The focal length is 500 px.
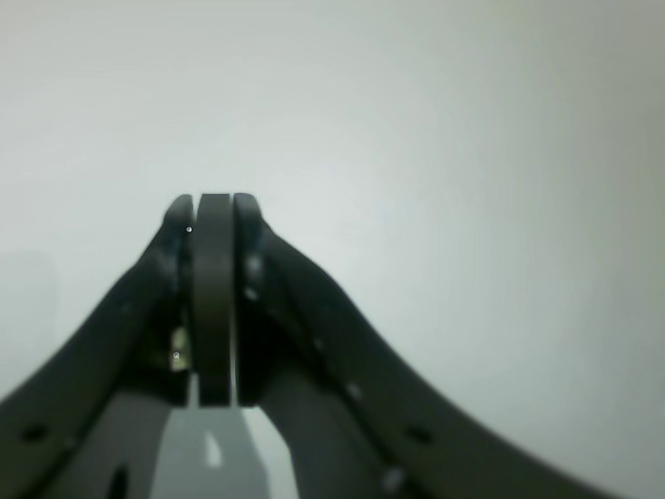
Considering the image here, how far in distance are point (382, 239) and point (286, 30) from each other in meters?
0.107

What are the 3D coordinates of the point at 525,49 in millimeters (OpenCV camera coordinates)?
(88, -93, 250)

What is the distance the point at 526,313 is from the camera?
0.233m

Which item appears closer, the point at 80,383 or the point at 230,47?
the point at 80,383

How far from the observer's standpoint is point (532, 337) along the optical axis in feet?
0.762

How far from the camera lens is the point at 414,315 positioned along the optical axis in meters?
0.225

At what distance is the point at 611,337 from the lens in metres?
0.238

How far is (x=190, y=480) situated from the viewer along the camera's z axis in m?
0.197

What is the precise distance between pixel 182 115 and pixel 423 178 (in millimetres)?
112

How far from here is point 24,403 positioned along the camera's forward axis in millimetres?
57

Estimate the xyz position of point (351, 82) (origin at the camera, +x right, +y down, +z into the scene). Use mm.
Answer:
(8, -77, 234)

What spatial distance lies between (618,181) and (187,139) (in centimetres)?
19.6

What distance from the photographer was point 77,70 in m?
0.213

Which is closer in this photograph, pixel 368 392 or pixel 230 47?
pixel 368 392

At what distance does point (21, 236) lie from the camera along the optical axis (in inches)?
7.85

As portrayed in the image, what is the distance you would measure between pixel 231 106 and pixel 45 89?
0.278ft

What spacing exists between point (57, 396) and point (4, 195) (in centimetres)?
18.5

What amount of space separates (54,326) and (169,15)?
0.492 feet

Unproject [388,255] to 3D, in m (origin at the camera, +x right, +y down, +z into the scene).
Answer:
(0.024, 0.003, 0.226)

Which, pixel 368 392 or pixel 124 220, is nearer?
pixel 368 392

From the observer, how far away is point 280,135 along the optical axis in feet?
0.738
